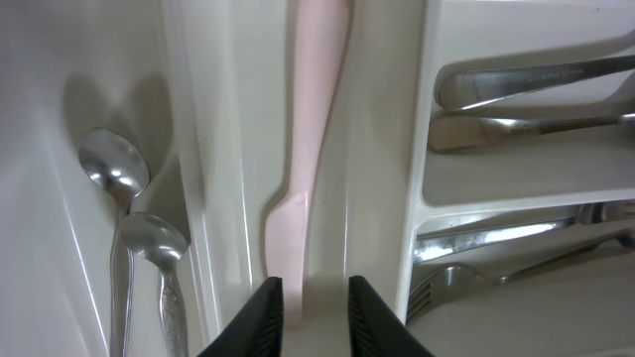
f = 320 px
### From what the wrist cam shows, up or down to be dead-on the metal spoon @ (111,160)? Return JSON.
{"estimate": "up"}

### Going 3 cm along the direction the fingers point: short of the metal spoon @ (111,160) still? Return JSON.
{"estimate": true}

### Tell me the along-axis distance from the gripper's tips to the shiny spoon @ (457,132). In centimetres, please. Return JSON.
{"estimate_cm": 8.9}

### my fingertips and the fork @ (457,281): how far apart, in centimetres? Return JSON.
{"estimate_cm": 14.2}

### Looking down from my wrist, is the metal spoon @ (111,160) off to my left? Return JSON.
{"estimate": true}

### I need to center on the shiny spoon @ (457,132). Shift left or right? Return JSON.
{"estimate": "right"}

